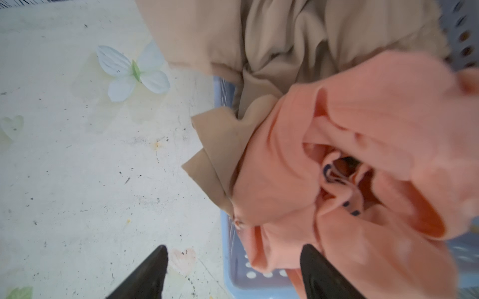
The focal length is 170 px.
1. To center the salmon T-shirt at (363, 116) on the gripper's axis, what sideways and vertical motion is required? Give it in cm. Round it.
10 to the right; 6 up
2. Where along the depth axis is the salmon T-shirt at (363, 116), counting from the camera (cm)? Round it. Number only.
12
